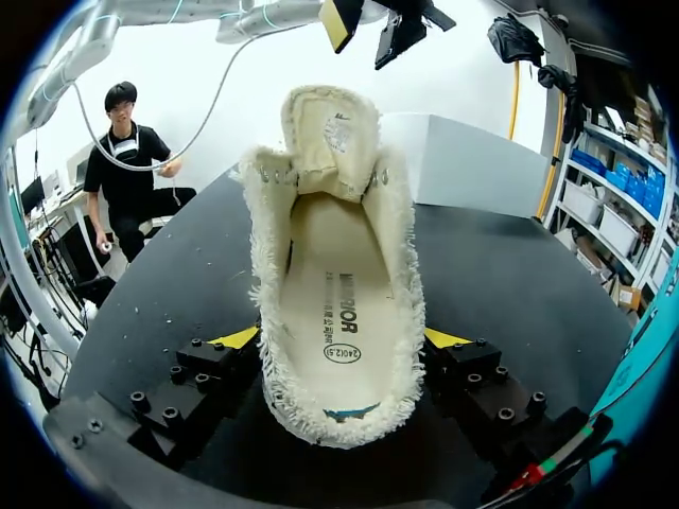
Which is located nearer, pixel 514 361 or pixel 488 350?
pixel 488 350

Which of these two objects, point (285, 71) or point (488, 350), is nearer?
point (488, 350)

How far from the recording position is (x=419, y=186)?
1.034 feet

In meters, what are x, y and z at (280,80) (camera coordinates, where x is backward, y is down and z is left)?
(-1.099, -1.115, 0.392)

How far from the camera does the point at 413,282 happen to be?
0.09m

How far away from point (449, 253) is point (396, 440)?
0.611 feet

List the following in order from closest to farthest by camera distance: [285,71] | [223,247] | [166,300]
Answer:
1. [166,300]
2. [223,247]
3. [285,71]

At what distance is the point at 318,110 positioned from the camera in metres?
0.13

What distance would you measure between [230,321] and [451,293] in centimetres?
16.9

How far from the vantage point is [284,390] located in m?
0.06

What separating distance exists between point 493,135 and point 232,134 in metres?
1.54

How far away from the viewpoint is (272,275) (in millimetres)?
91

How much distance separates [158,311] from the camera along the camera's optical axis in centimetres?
12.8

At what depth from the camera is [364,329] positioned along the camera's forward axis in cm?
10.6

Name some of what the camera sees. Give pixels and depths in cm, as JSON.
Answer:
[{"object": "insole", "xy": [341, 309], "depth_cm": 11.5}]

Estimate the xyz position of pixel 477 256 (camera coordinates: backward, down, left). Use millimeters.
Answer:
(-215, 5, -152)

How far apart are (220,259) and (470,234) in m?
0.29

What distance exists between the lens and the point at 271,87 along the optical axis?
44.06 inches
